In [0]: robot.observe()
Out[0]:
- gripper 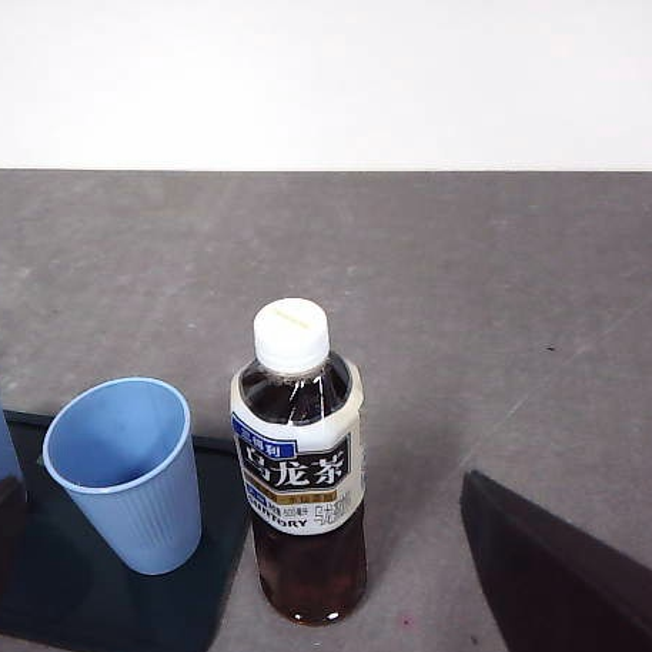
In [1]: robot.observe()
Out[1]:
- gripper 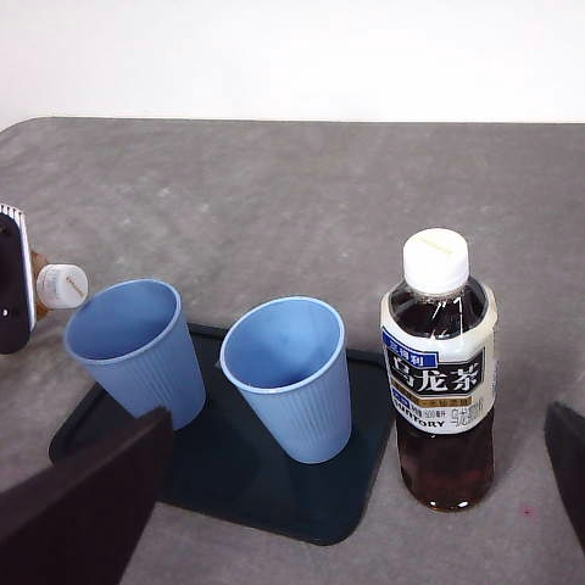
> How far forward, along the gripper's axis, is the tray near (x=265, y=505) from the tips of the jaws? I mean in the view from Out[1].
20.6cm
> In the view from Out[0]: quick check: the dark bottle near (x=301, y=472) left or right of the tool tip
right
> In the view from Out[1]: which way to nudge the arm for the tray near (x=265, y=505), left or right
left
